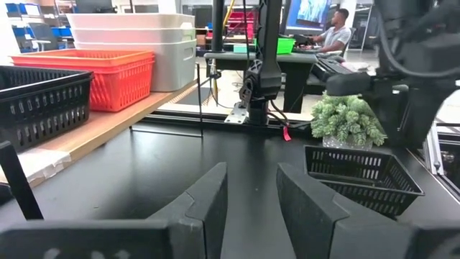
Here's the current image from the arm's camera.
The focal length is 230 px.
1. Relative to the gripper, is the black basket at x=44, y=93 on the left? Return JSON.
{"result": true}
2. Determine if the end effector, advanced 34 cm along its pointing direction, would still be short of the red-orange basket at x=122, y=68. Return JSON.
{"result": false}
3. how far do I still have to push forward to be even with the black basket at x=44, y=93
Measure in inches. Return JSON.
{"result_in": 4.7}
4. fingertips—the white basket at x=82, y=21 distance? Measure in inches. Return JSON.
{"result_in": 16.5}
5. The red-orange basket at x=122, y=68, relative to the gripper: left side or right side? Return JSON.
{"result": "left"}
